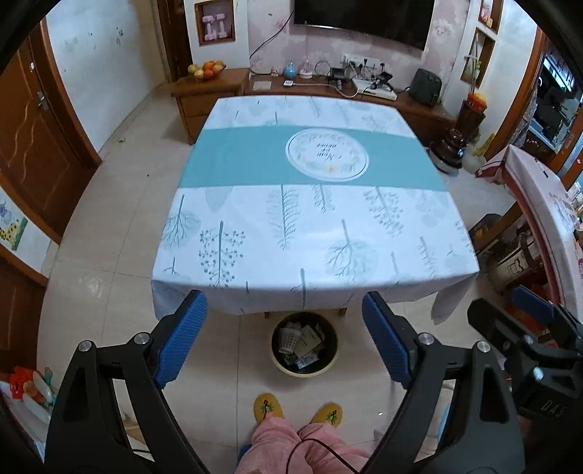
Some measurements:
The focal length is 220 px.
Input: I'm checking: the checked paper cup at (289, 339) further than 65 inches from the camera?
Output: No.
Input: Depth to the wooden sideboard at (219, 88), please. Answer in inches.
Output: Approximately 47 inches.
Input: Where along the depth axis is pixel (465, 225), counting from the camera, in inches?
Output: Approximately 50 inches.
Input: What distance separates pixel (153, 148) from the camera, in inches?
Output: Approximately 62 inches.
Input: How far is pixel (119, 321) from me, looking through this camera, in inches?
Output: Approximately 34 inches.
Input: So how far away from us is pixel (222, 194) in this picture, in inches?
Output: Approximately 18 inches.
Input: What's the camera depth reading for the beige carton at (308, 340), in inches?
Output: Approximately 29 inches.
